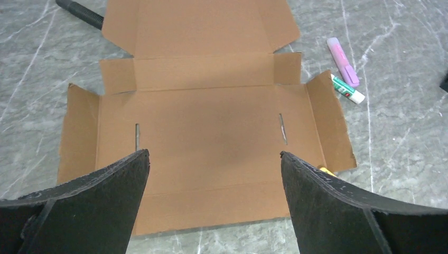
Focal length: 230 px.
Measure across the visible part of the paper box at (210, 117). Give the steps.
Actual size ≈ 42.6 cm
Edge pixels: (64, 117), (344, 117)
Size in the image = 344 − 64 = 280 px
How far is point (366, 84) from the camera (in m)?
0.466
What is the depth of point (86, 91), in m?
0.371
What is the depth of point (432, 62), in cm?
50.1
